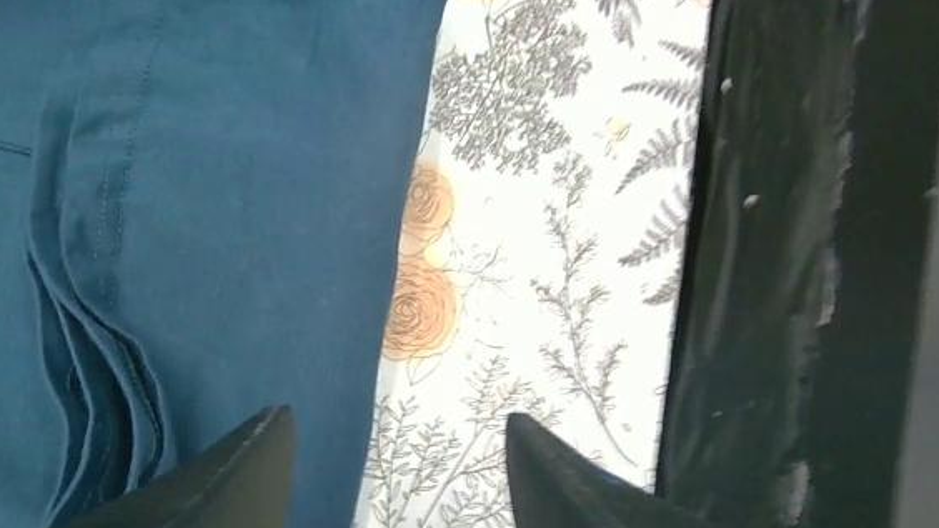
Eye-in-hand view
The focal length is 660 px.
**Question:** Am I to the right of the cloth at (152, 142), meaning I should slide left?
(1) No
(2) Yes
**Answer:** 2

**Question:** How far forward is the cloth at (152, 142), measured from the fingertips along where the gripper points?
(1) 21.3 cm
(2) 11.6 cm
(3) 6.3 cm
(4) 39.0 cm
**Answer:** 2

